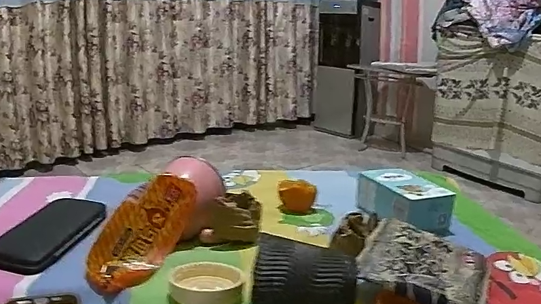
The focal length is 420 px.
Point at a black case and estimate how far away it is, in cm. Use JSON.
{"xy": [47, 234], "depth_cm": 41.2}
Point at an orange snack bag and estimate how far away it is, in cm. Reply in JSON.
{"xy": [142, 233], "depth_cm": 38.0}
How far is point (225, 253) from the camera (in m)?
0.399
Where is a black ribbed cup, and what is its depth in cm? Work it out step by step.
Location: (302, 280)
Endpoints: (252, 275), (355, 300)
Apparent size = √((355 − 252)² + (300 − 275)²) = 106 px
Actual size ≈ 7.2 cm
Depth = focal length × actual size ÷ apparent size = 420 × 7.2 ÷ 106 = 28.5 cm
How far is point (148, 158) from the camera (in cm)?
242.5
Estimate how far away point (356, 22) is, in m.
2.622
